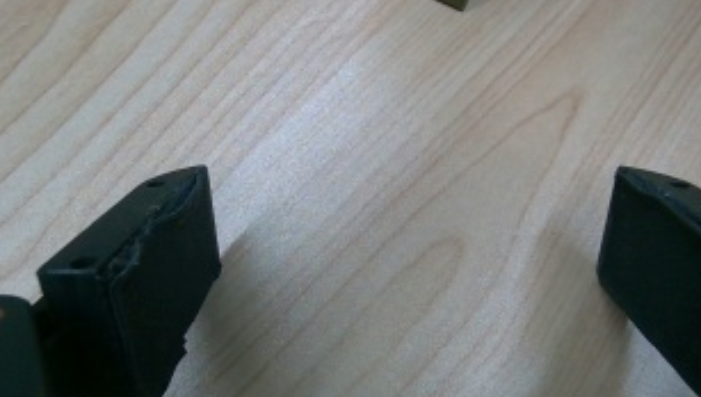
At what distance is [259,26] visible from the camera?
132 mm

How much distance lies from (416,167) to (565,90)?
4.3 cm

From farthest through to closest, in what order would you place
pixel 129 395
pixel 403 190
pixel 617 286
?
pixel 403 190
pixel 617 286
pixel 129 395

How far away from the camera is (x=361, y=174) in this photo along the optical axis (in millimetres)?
112

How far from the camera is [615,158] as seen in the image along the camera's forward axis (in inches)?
4.39

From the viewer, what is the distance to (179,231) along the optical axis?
3.13 inches

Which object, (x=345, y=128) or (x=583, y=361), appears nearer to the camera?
(x=583, y=361)

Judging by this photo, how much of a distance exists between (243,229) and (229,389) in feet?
0.107

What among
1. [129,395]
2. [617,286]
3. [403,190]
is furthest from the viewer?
[403,190]

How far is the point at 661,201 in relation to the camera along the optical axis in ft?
0.243

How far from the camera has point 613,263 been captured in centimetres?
8.8

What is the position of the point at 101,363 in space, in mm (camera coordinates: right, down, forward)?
(-31, 21, 63)

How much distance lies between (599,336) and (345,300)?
0.051 meters

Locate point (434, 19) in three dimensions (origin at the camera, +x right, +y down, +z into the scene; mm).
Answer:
(22, -47, 131)

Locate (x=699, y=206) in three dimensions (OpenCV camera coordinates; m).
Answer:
(0.052, 0.001, 0.071)

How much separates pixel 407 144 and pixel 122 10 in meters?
0.086

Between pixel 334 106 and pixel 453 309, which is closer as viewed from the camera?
pixel 453 309

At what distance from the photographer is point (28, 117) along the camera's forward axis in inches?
4.84

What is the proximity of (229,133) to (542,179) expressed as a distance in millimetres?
73

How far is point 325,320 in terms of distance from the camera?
0.099 meters

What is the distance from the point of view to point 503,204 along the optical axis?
108mm

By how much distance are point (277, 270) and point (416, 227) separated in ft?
0.101

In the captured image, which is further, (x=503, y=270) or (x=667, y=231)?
(x=503, y=270)
